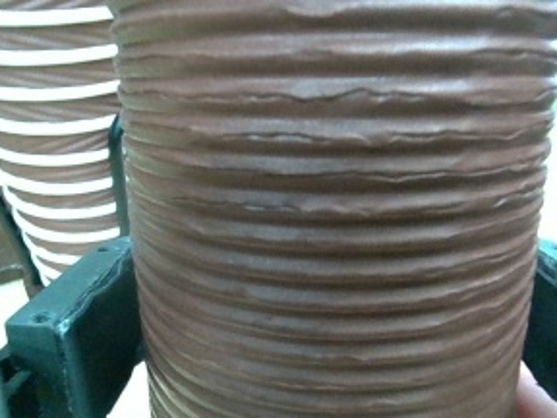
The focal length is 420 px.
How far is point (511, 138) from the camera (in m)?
0.053
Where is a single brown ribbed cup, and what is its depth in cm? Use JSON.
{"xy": [337, 240], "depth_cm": 5.0}
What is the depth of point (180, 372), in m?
0.063
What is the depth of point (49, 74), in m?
0.160
